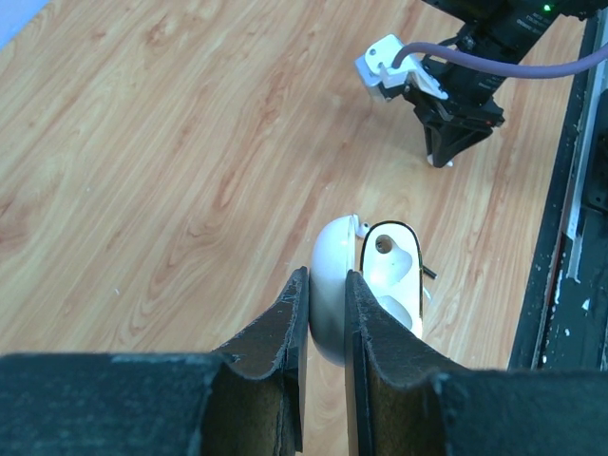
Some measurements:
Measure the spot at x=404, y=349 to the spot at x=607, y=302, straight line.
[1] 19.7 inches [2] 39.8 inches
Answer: [1] 19.7 inches
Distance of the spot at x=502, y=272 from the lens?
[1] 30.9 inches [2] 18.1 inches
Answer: [2] 18.1 inches
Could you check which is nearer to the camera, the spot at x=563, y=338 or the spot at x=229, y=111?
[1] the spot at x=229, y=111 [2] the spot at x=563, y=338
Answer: [2] the spot at x=563, y=338
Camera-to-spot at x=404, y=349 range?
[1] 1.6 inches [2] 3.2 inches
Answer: [2] 3.2 inches
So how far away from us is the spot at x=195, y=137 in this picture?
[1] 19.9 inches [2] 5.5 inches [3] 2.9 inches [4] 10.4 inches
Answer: [1] 19.9 inches
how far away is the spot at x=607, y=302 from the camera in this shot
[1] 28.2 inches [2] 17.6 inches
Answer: [2] 17.6 inches
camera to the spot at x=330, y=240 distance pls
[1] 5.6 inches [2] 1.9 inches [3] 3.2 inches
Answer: [1] 5.6 inches
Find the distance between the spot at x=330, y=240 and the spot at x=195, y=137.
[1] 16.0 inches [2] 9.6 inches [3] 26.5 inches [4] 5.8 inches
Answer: [1] 16.0 inches
